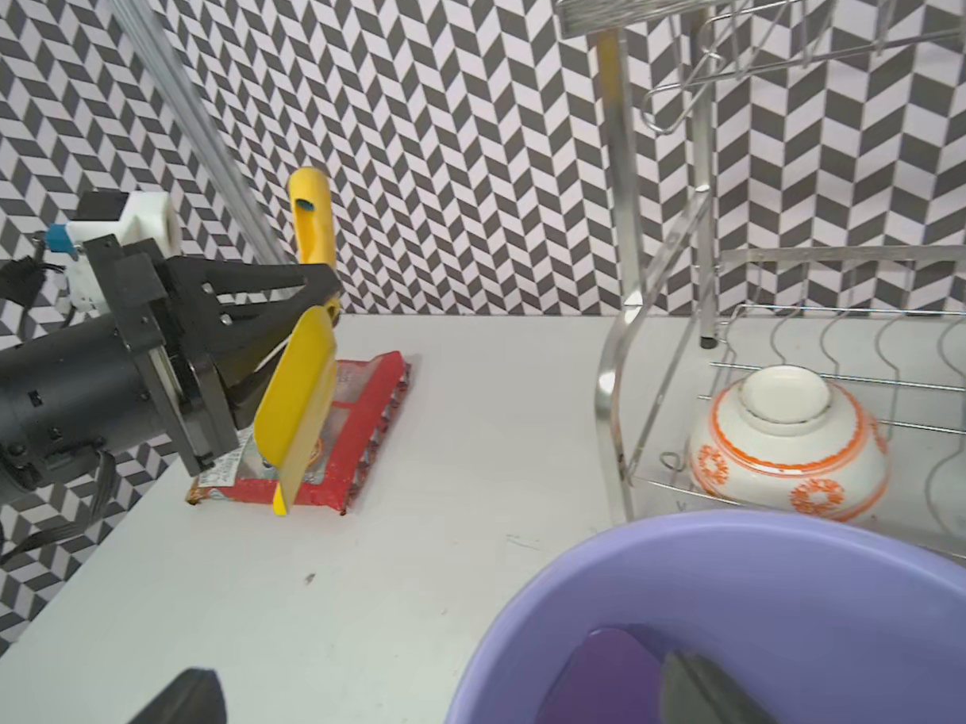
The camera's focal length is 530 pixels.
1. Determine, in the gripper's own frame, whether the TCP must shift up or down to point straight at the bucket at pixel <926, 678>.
Down
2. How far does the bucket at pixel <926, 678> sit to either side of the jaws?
Right 18.3 cm
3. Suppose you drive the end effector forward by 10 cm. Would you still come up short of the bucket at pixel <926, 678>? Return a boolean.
False
